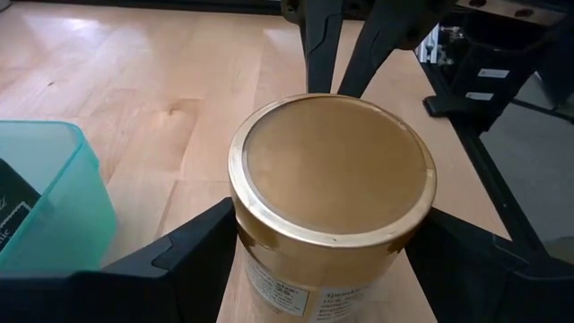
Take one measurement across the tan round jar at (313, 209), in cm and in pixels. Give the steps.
Real span ≈ 5.3 cm
Edge pixels: (239, 222), (435, 188)
Span in the image = √((435 − 239)² + (222 − 188)²) = 199 px
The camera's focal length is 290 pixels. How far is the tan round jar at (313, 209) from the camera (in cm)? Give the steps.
Depth = focal length × real span / span in the image = 290 × 5.3 / 199 = 7.7 cm
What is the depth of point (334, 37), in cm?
10.6
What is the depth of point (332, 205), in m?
0.073
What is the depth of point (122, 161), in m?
0.189
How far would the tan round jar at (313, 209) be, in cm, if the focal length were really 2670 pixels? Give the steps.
Depth = focal length × real span / span in the image = 2670 × 5.3 / 199 = 71.1 cm
